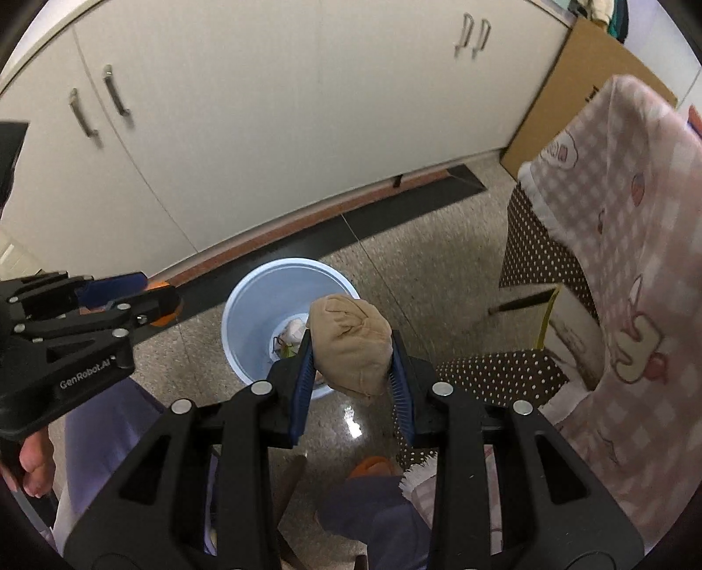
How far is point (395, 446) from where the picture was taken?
1.861 feet

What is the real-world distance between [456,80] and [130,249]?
931 millimetres

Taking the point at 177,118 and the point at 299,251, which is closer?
the point at 177,118

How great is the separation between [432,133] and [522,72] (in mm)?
420

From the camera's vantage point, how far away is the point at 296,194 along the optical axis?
0.689 meters

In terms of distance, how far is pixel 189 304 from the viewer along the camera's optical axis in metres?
0.681

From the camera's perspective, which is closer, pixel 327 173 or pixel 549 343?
pixel 549 343

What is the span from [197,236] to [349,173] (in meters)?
0.443

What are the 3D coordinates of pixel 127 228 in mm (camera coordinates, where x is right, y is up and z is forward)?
(-507, 92, 445)

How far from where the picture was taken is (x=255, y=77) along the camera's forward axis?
0.351 meters

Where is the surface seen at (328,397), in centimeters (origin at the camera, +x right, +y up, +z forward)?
(-5.9, -31.4, 61.3)

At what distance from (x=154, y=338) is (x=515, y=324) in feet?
3.604

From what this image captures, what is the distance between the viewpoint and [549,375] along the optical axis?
20.7 cm

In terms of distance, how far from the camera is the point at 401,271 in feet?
2.535

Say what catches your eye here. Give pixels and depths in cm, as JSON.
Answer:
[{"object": "tan wad", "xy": [351, 344], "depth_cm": 10.3}]

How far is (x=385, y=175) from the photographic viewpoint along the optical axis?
31.53 inches

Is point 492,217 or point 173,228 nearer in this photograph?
point 173,228

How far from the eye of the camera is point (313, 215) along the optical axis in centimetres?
81.0
